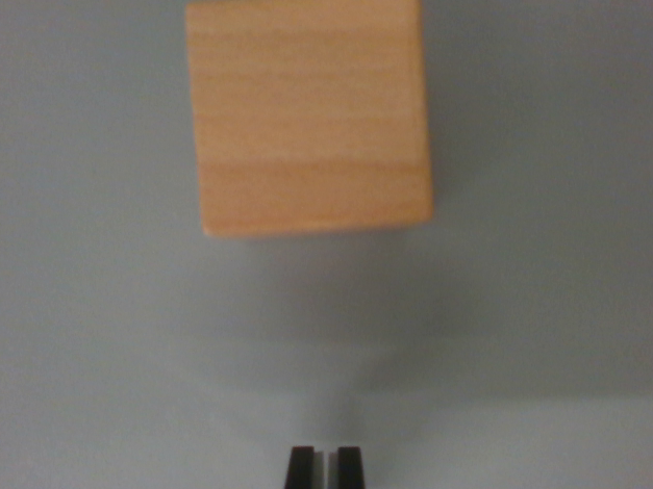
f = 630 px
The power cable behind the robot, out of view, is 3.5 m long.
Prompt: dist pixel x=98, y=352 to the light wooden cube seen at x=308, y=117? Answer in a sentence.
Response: That's roughly 3.5 inches.

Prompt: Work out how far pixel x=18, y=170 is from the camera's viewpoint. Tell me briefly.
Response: 6.4 inches, roughly.

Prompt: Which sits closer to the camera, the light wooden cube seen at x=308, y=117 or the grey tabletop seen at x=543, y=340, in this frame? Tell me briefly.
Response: Closer: the light wooden cube

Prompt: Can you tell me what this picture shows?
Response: A pale wooden block sits on a plain grey surface, with the tips of a dark gripper showing at the edge of the view.

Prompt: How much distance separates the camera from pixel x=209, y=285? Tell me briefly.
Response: 6.4 inches from the camera.

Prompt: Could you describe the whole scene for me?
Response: The view looks down on a smooth grey surface with soft shadows across it. A light wooden block with visible grain is near the top, partly cut off by the edge of the photo. Two dark gripper fingers poke in at the bottom.

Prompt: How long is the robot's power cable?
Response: The power cable is 3.5 m long.

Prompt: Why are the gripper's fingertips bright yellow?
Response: They're actually dark, nearly black.

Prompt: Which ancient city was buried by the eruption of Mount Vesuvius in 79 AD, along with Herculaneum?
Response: Pompeii was buried by that eruption.

